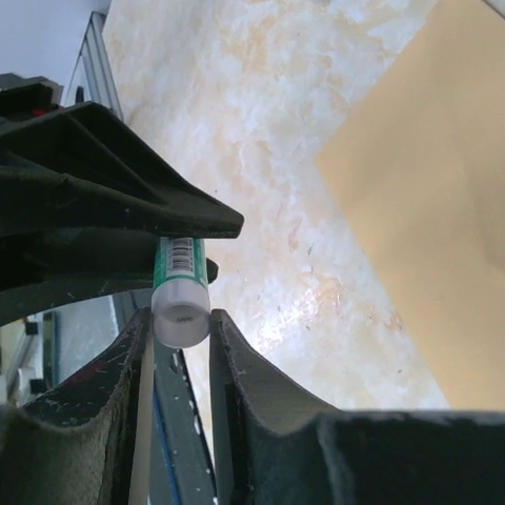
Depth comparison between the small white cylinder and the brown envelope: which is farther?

the brown envelope

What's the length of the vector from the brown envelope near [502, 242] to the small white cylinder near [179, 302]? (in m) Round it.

0.13 meters

